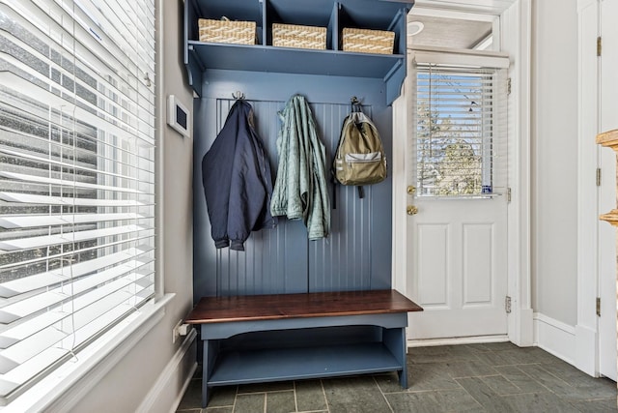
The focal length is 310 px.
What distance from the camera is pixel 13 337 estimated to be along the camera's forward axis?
59 cm

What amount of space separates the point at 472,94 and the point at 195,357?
2518 millimetres

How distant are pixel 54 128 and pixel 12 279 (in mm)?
384

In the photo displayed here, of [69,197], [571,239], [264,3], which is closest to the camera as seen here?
[69,197]

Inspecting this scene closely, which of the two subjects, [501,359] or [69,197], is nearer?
[69,197]

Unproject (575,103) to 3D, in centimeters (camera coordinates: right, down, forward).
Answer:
(162, -63, 187)

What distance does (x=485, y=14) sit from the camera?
7.27 ft

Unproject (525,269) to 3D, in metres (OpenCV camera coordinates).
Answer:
(1.50, 0.44, 2.12)

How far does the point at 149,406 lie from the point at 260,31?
1.96 meters

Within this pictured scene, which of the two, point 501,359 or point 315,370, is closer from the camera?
point 315,370

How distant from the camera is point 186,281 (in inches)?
67.6

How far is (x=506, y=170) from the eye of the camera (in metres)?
2.18

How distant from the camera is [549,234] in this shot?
2.04m

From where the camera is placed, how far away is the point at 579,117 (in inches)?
71.5

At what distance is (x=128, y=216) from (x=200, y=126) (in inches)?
35.6

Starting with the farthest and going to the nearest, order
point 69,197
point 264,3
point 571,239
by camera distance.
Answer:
point 571,239
point 264,3
point 69,197

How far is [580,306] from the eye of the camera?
181cm

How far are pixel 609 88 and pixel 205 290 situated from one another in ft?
8.36

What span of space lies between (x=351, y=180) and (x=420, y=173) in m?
0.64

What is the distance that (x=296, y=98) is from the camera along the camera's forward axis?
1812mm

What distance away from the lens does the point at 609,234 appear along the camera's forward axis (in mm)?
1664

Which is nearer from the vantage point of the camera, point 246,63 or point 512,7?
point 246,63

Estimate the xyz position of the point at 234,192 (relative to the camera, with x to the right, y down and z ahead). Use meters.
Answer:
(-0.40, -0.07, 1.65)
